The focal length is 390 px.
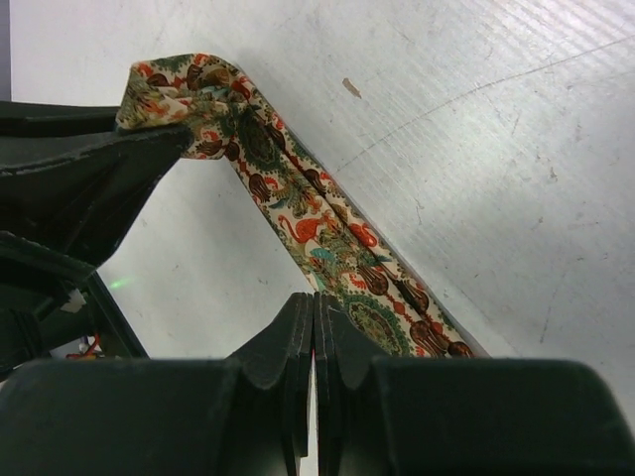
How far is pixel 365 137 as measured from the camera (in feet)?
0.584

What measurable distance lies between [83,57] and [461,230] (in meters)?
0.342

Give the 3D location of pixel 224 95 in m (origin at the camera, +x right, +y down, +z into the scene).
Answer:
(-0.047, -0.072, 0.200)

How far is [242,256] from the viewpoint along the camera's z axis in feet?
0.847

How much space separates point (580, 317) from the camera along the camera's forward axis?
0.461 ft

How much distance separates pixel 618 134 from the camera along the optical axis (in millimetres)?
121

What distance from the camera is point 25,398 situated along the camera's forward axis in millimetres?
30

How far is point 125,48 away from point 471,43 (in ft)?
0.829

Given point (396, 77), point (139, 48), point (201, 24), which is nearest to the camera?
point (396, 77)

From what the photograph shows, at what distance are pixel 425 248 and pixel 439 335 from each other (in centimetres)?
3.9

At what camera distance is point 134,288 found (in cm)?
37.9

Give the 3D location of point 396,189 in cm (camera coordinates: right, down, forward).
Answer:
(3.6, -2.1, 17.5)

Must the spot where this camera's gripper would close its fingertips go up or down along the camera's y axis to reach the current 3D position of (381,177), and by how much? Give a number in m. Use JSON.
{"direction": "up", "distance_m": 0.046}

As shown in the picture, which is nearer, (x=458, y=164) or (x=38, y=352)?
(x=458, y=164)

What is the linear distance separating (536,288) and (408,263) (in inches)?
2.10

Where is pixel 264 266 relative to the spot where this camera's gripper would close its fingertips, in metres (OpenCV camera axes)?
(-0.029, 0.000, 0.097)

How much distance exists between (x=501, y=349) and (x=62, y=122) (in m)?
0.205

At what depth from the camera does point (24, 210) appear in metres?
0.149

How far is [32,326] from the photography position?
0.383 m

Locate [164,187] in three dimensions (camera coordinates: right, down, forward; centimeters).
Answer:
(-11.6, -3.7, 29.8)

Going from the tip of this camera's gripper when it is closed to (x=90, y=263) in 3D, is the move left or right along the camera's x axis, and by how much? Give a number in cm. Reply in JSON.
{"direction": "left", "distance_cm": 9.9}

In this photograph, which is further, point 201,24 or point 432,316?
point 201,24

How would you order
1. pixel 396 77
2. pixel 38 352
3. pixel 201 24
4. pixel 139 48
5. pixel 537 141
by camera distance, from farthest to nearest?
pixel 38 352 > pixel 139 48 > pixel 201 24 > pixel 396 77 > pixel 537 141

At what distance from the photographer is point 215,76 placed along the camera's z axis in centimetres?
19.7

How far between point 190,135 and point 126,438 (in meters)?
0.178

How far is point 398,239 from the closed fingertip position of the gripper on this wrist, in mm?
55

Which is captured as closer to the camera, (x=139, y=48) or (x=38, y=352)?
(x=139, y=48)
